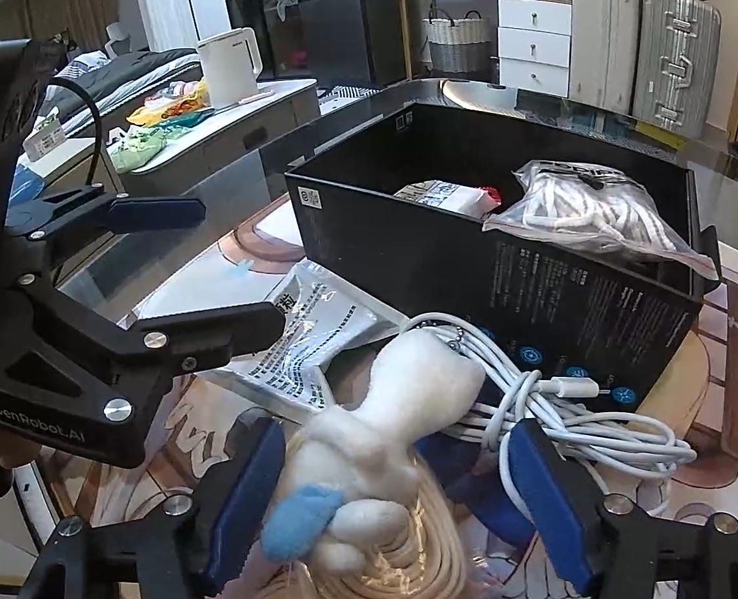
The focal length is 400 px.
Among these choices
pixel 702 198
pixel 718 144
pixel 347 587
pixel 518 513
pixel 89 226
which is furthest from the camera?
pixel 718 144

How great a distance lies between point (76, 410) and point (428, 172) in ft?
0.791

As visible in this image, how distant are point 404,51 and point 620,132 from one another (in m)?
2.055

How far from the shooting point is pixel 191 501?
0.231ft

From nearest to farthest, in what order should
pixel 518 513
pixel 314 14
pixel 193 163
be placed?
pixel 518 513, pixel 193 163, pixel 314 14

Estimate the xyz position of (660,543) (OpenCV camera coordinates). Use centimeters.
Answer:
(5.9, 4.9, 5.4)

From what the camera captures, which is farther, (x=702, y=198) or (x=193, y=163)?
(x=193, y=163)

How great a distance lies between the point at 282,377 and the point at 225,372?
0.080 feet

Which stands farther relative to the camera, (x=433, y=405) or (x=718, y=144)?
(x=718, y=144)

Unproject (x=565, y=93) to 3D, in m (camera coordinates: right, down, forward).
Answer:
(0.878, -0.972, 1.514)

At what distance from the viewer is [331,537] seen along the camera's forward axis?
3.45 inches

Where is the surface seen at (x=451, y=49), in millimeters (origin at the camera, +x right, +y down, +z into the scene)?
(385, -1259, 1700)

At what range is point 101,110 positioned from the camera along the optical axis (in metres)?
1.316

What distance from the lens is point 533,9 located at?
1.324 meters

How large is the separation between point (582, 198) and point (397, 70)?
238.1 centimetres

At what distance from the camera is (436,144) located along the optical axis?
24.4cm

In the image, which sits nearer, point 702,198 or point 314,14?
point 702,198

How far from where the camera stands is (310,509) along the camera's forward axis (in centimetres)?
8.9

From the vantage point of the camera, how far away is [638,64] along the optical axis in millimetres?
1177

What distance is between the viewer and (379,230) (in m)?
0.161

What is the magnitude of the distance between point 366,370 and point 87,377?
0.122 metres

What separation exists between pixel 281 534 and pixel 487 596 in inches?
2.97

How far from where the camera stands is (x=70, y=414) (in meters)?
0.074
